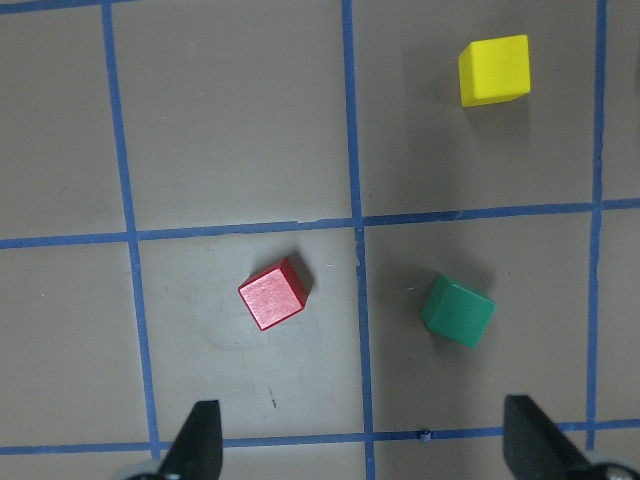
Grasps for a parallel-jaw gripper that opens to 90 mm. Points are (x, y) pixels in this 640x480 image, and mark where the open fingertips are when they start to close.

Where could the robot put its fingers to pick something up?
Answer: [[442, 82], [537, 67]]

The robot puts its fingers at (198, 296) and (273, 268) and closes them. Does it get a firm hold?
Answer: No

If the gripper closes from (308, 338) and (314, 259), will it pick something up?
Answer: No

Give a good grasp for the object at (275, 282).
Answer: [[270, 251], [283, 327]]

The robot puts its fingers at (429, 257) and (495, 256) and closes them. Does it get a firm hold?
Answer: No

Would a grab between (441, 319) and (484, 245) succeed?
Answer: No

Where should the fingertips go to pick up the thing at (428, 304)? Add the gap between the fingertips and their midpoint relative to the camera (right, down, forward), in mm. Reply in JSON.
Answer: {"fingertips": [[409, 308], [497, 304]], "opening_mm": 87, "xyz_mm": [130, 65, 464]}

